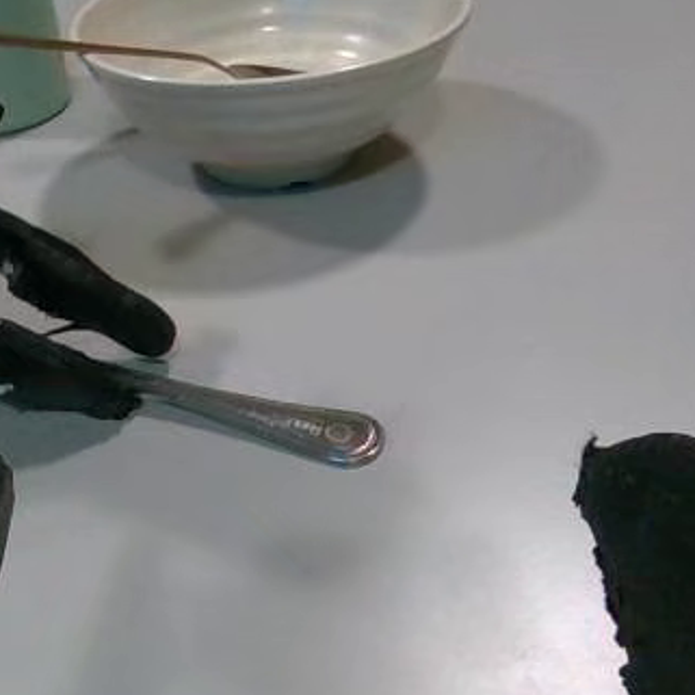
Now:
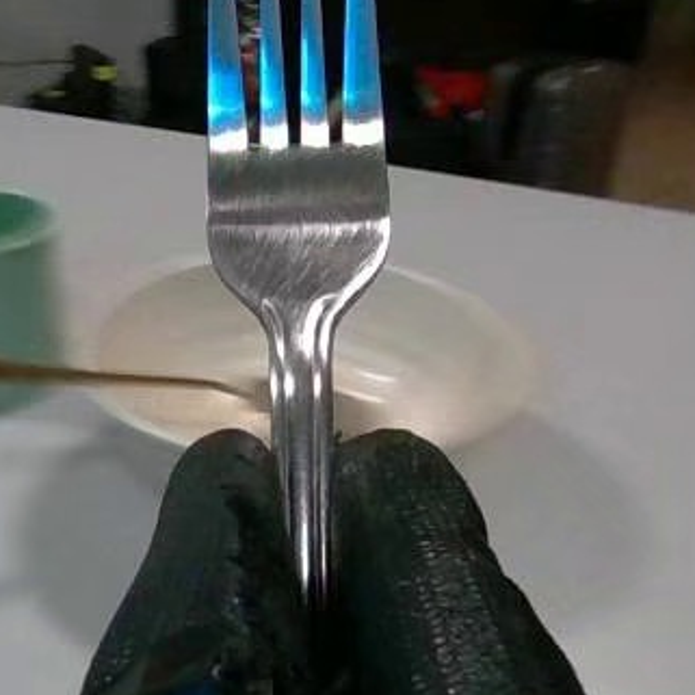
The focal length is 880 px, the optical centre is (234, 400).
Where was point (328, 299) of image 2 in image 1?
moved
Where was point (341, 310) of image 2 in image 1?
moved
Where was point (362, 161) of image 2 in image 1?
moved
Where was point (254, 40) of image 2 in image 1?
out of view
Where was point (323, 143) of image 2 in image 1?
out of view
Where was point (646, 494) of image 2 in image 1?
[599, 126]
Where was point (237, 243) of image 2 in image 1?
moved
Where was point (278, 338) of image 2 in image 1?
moved
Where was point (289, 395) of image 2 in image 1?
moved
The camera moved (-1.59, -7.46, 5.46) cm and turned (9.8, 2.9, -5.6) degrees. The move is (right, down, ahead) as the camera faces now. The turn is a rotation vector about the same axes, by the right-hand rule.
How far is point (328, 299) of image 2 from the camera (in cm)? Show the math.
Same point in image 1: it moved, so can't triangulate
Estimated depth: about 11.4 cm
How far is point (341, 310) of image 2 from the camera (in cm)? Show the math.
Same point in image 1: it moved, so can't triangulate
Estimated depth: about 11.3 cm
